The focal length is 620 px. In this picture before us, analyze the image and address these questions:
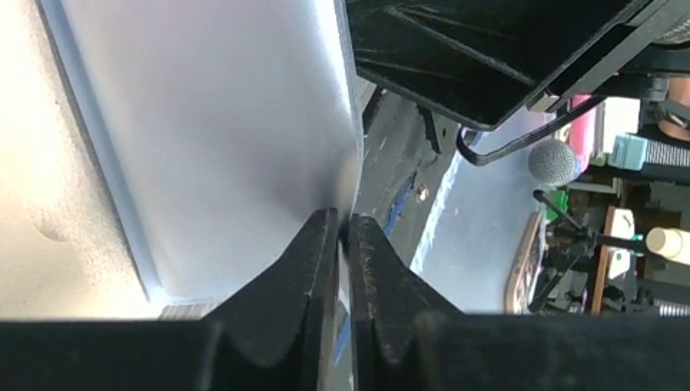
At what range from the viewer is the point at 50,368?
0.034 metres

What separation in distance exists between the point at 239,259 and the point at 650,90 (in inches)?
11.23

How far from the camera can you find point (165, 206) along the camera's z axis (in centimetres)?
15.2

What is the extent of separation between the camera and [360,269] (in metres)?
0.104

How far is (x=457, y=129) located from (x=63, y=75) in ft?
1.009

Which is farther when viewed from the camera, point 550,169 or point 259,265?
point 550,169

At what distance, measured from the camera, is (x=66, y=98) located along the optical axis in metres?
0.139

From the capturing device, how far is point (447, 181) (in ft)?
1.367

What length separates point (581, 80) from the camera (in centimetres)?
18.1

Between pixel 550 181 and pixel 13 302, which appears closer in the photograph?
pixel 13 302

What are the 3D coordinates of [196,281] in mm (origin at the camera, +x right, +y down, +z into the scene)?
(-39, 22, 166)

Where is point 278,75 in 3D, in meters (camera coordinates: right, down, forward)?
(-0.014, -0.025, 0.128)

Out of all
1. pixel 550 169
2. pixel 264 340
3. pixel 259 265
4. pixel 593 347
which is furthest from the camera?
pixel 550 169

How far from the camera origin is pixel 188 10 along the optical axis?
12.3cm

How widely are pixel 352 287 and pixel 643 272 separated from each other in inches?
138.07

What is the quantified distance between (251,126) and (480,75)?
8.3 centimetres

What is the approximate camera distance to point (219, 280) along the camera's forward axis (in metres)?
0.164

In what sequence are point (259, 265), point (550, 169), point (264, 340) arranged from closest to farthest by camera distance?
point (264, 340) < point (259, 265) < point (550, 169)

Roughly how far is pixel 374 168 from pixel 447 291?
0.175 meters

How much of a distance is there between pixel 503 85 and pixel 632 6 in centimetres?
4.4

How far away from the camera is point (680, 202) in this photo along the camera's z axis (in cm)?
425.7

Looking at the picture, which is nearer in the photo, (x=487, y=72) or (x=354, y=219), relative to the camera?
(x=354, y=219)

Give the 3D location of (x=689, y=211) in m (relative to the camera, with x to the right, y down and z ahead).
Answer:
(2.355, 0.107, 4.195)
